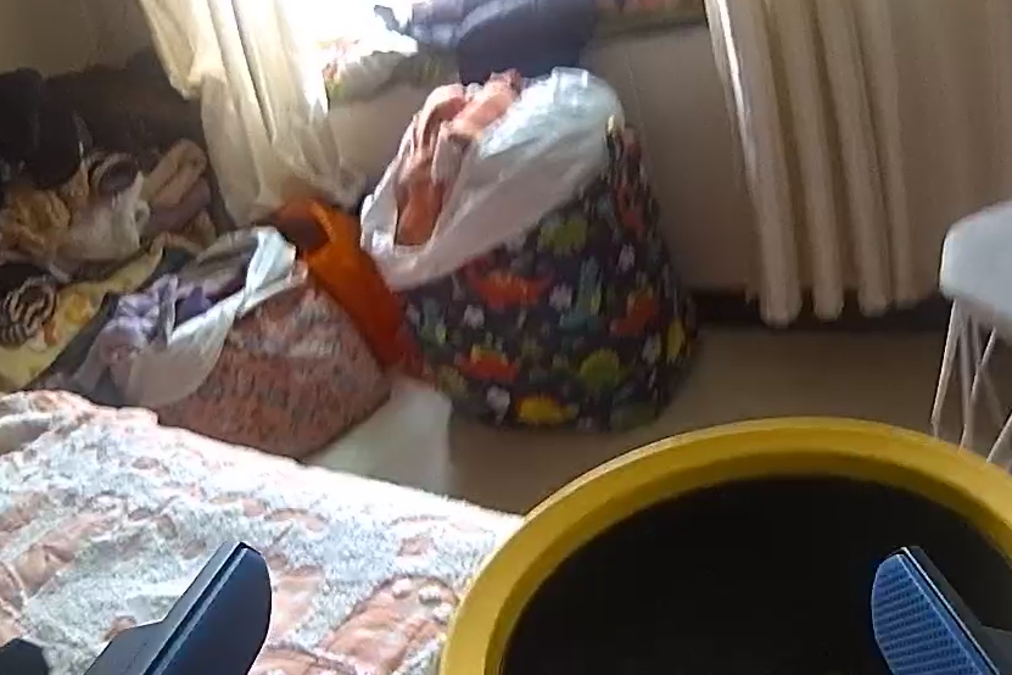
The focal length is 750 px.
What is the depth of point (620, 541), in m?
0.37
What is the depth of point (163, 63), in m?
1.78
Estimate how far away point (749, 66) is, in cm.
113.5
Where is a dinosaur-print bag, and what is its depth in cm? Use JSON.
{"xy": [566, 324], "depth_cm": 123.9}
